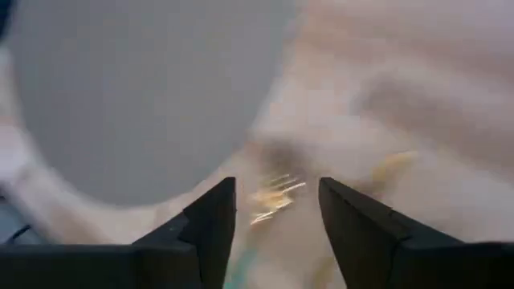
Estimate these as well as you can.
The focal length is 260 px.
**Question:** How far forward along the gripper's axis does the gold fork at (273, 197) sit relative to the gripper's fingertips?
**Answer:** 7.8 cm

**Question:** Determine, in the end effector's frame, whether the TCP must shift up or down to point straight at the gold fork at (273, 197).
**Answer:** down

